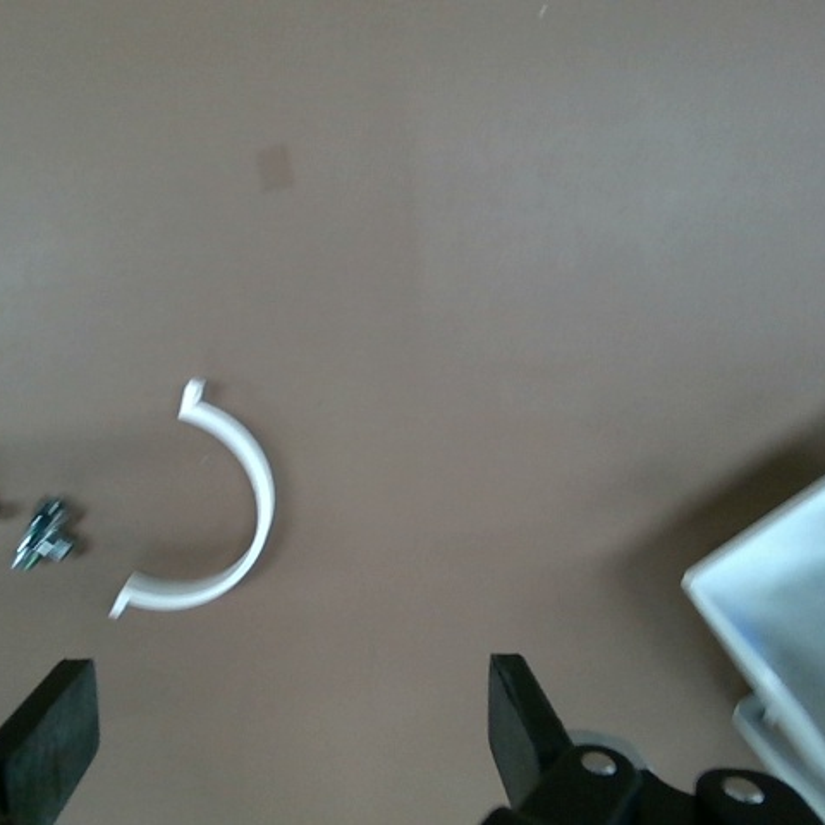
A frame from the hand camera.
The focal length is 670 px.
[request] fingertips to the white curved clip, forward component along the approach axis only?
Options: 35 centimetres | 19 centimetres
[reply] 35 centimetres
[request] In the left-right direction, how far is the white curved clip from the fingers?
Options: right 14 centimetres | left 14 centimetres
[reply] left 14 centimetres
